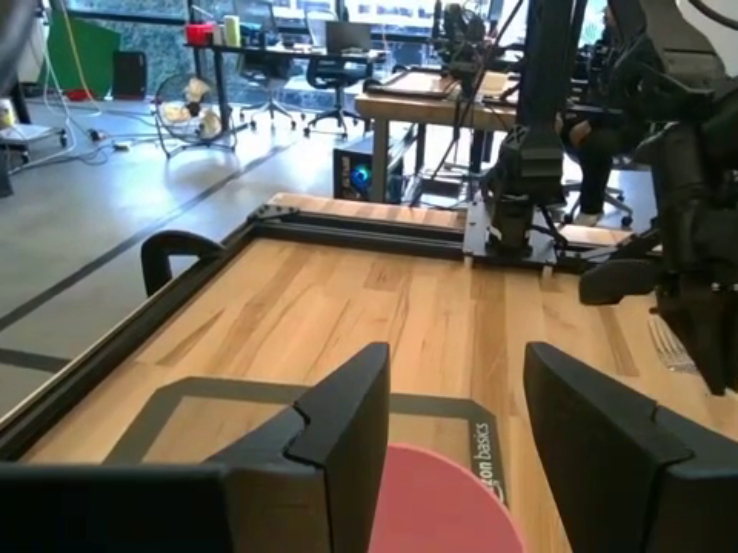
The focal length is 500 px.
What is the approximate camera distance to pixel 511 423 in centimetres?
42.0

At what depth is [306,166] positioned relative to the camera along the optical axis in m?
4.024

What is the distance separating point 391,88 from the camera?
6.790ft

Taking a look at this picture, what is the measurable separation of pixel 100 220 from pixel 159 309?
2826 millimetres

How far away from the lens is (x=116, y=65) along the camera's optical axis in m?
4.568

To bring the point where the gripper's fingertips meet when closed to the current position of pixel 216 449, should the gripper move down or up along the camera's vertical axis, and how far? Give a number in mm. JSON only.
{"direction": "down", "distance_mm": 115}

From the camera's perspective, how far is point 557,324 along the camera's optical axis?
555mm

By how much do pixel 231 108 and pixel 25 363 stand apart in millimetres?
3101

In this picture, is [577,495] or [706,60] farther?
[706,60]

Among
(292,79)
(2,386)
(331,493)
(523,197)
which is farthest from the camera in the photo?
(292,79)

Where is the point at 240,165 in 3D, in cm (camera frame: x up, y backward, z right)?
(87.1, -400.6, -99.1)

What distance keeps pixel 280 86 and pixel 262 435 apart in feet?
15.564

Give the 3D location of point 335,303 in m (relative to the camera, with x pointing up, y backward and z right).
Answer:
(-0.032, -0.591, -0.037)

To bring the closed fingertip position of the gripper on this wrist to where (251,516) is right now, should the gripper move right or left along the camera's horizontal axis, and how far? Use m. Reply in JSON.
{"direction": "left", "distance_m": 0.030}

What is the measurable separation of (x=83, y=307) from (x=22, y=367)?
399 millimetres

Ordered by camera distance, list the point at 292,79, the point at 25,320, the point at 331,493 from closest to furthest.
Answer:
the point at 331,493 → the point at 25,320 → the point at 292,79

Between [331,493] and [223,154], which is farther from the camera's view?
[223,154]

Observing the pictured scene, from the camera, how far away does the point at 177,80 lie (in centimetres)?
435.1

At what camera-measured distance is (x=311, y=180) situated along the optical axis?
146.62 inches

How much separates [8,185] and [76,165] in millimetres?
618

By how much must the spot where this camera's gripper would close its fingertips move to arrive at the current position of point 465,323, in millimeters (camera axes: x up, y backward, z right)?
(-33, -449, 89)

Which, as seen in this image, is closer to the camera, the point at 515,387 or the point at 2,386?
the point at 515,387

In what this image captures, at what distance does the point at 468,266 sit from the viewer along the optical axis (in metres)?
0.683

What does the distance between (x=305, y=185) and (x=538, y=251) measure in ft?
10.143

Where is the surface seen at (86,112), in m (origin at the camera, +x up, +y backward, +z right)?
(1.430, -4.577, -2.449)

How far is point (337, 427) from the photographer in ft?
0.222

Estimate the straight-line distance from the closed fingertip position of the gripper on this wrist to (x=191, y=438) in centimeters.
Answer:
35.7
